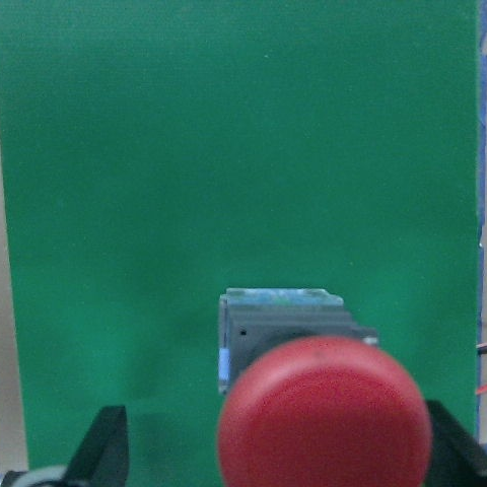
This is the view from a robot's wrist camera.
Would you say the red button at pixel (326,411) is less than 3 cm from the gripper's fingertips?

no

